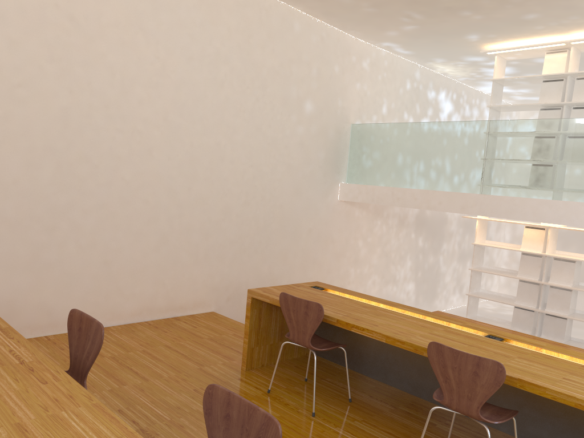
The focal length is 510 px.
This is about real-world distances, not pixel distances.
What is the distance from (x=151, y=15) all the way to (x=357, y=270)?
163 inches

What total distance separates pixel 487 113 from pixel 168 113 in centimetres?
658

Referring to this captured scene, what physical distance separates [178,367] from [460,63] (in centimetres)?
577

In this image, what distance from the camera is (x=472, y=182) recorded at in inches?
211

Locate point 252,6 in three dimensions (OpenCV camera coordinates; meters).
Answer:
(-0.41, -2.19, 5.20)

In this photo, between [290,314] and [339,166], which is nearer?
[290,314]

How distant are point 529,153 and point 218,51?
3205 millimetres

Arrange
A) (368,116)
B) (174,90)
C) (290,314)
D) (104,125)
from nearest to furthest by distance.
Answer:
(290,314) < (104,125) < (174,90) < (368,116)

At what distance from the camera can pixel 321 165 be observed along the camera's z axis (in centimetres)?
621

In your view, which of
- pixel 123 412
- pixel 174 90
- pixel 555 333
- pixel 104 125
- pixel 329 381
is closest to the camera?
pixel 123 412

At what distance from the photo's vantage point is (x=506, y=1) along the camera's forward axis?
4.86 m

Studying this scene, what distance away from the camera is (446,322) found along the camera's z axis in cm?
326

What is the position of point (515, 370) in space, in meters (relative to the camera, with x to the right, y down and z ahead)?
(1.07, 0.73, 2.43)

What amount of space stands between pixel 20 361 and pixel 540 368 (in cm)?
237

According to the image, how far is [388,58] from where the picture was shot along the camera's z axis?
22.7 feet

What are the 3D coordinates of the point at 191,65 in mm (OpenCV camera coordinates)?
(-951, -1453, 4780)

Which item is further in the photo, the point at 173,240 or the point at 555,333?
the point at 555,333

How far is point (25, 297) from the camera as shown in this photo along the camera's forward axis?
3.98m

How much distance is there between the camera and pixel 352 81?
6.45 m

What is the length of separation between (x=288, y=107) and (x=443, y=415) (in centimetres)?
367

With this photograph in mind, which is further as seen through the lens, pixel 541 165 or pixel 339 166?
pixel 339 166

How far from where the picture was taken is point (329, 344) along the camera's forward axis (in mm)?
3318

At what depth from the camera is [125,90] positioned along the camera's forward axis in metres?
4.36
